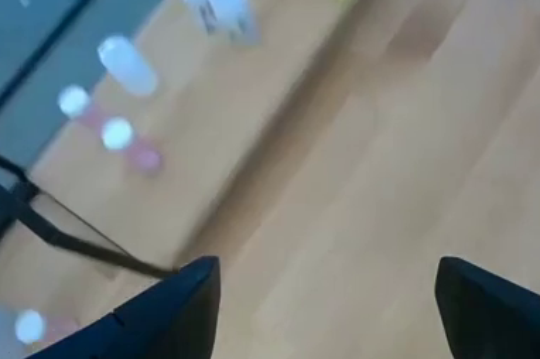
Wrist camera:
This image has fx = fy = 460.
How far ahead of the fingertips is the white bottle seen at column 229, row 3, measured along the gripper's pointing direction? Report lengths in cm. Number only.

35.6

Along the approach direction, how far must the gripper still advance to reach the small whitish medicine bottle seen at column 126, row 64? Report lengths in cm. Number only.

34.9

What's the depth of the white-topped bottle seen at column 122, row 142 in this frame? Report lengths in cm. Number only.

38.5

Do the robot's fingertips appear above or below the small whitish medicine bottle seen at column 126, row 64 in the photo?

below

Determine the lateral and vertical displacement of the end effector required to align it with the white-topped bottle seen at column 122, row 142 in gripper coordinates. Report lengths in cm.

14.9 left, 2.6 down

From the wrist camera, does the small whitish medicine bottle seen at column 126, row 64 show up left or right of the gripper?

left

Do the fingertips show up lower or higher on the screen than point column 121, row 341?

higher

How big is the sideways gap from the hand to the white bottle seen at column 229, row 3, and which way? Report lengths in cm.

6.3 left

